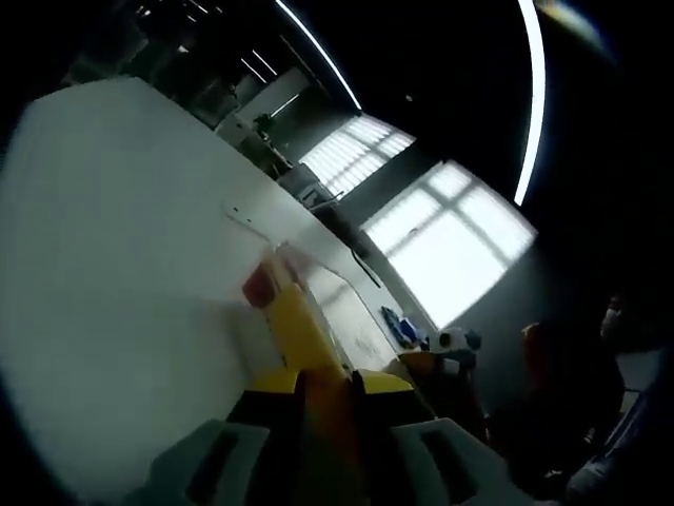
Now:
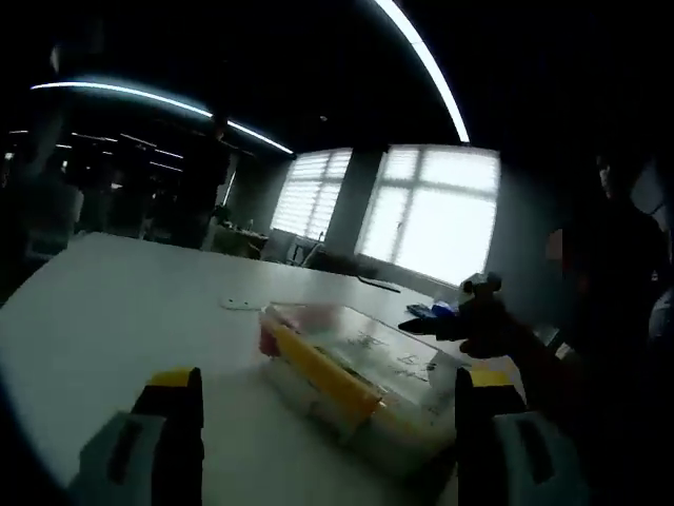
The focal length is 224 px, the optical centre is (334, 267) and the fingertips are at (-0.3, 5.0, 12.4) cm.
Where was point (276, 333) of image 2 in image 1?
[282, 290]
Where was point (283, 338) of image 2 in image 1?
[286, 299]
